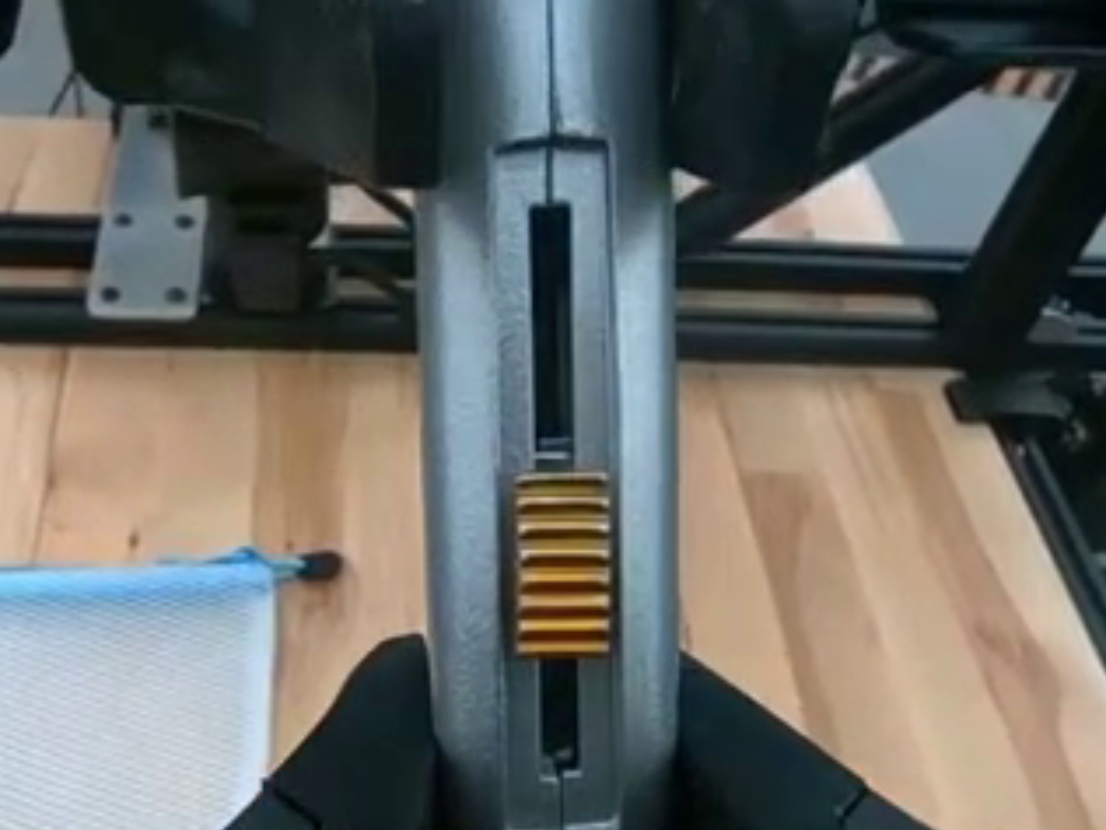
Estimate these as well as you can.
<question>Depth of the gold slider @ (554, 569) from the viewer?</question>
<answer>3.1 inches</answer>
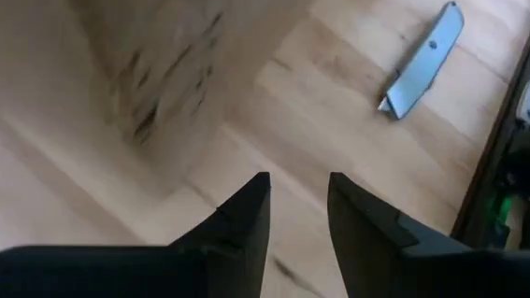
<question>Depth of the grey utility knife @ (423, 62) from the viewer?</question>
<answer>10.1 inches</answer>
